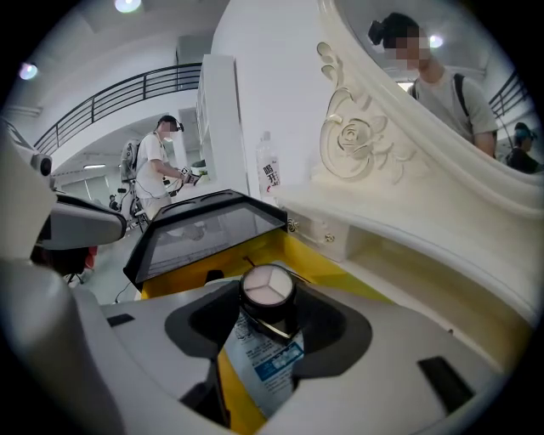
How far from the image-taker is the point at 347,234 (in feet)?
0.505

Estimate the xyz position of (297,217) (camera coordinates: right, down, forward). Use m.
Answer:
(0.048, -0.003, 0.216)

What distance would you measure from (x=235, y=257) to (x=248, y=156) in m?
0.934

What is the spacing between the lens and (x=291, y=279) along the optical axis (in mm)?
103

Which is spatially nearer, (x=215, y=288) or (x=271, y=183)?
(x=215, y=288)

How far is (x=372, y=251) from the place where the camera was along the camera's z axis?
0.604 ft

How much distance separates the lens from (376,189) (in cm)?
18.5

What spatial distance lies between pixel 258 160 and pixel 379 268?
1.138 ft

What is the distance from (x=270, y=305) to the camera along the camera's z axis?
0.265 feet

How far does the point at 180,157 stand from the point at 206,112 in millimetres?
2115

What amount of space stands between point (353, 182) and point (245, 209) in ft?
0.712

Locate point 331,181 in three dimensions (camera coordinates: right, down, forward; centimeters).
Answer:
(13.7, -8.4, 26.1)

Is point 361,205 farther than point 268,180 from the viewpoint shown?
No

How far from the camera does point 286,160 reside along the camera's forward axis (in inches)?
20.78

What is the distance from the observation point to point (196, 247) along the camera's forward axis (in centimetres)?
14.3

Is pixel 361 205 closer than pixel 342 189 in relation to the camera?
Yes

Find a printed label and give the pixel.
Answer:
(270,364)

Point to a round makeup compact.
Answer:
(267, 285)

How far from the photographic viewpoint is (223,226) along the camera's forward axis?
0.188 m
